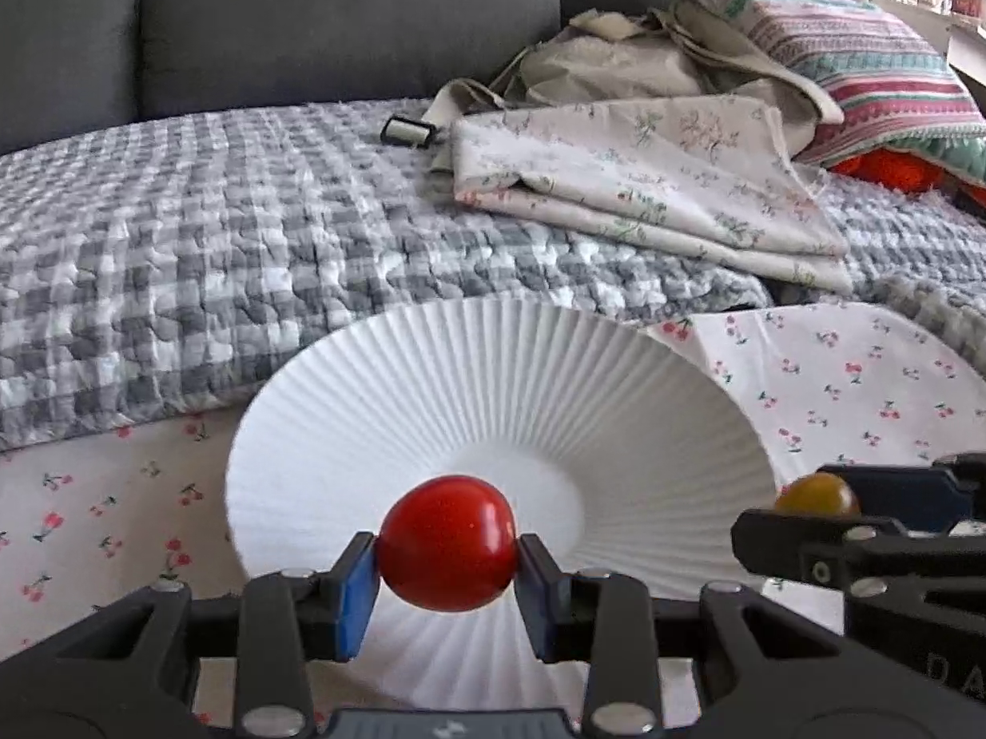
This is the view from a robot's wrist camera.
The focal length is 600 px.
[request] When the white ribbed bowl seen at <617, 455> is the comparison point, does the red tomato seen at <448, 538> sit farther from the camera or closer to it?
[reply] closer
[request] Is the red tomato seen at <448, 538> too big across to fit between gripper fingers set to 2.2 centimeters? Write 1 for yes and 0 for no.
[reply] 1
[request] In which direction, left or right, would the cherry-print cloth seen at <36, 556> need to slide to be horizontally centred in this wrist-camera image?
[reply] right
[request] Is the cherry-print cloth seen at <36, 556> positioned on the right or on the left of the red tomato seen at <448, 538>, as seen in the image?
[reply] left
[request] With respect to the cherry-print cloth seen at <36, 556>, what is the relative position of the white ribbed bowl seen at <617, 455> along the camera's left/right, up/down and forward/back axes?
[reply] right: 26.1 centimeters, up: 4.6 centimeters, forward: 4.0 centimeters
